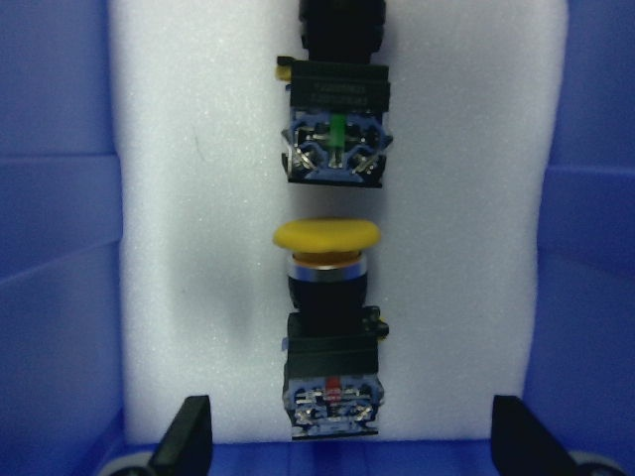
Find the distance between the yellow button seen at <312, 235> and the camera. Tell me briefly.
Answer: 167 mm, roughly.
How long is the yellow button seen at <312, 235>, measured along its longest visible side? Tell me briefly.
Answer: Roughly 41 mm.
